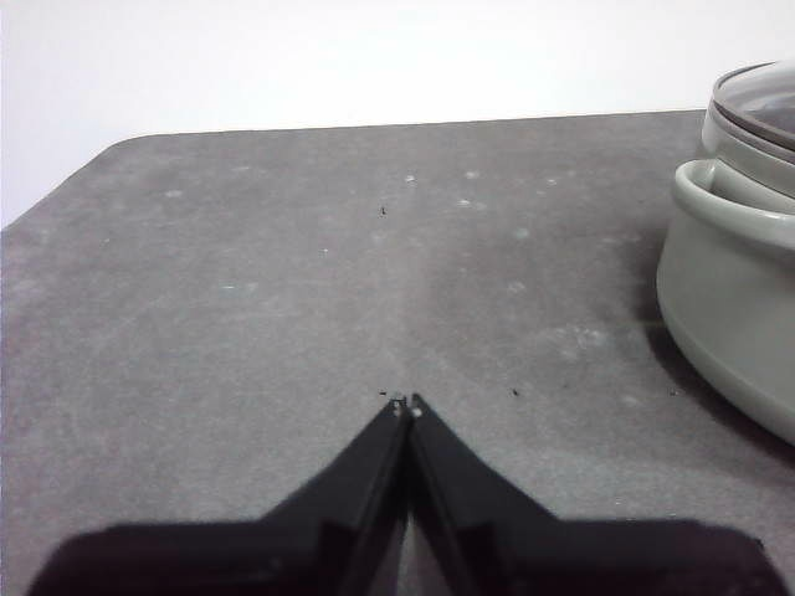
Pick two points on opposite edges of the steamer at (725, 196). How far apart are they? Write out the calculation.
Physical size ~ 17.2 cm
Edge pixels: (725, 75), (725, 397)
Size in pixels = 397 - 75 = 322 px
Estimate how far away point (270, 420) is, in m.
0.296
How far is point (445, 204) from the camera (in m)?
0.524
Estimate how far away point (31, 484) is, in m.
0.268
